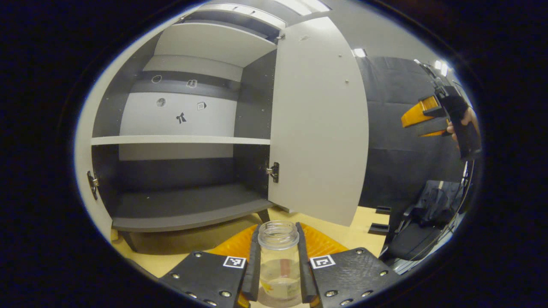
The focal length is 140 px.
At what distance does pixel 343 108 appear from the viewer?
240 mm

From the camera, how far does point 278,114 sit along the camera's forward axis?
0.380m

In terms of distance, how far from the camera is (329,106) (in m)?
0.262

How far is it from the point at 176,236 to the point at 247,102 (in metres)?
0.637

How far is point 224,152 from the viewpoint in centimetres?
57.8

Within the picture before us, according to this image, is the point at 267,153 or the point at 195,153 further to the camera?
the point at 195,153

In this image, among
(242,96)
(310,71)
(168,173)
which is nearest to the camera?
(310,71)

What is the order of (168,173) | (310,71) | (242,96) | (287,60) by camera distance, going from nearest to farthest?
(310,71)
(287,60)
(168,173)
(242,96)

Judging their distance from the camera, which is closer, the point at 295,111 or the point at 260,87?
the point at 295,111

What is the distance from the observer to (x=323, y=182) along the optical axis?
0.925 feet

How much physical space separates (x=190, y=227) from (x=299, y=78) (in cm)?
51.5

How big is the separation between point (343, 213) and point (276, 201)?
7.90 inches

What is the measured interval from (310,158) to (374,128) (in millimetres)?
748

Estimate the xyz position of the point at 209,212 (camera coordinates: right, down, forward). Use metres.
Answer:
(-0.169, 0.167, 0.302)

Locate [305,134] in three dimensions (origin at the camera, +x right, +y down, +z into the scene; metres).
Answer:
(0.074, -0.060, 0.313)

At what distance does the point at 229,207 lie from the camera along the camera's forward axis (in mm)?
349

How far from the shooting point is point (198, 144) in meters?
0.489

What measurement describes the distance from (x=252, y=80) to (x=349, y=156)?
0.525 meters

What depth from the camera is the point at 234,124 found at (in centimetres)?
61.8

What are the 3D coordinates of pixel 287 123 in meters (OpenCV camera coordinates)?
(0.035, -0.100, 0.353)

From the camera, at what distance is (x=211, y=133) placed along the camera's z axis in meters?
0.542

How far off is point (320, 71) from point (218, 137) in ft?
1.006
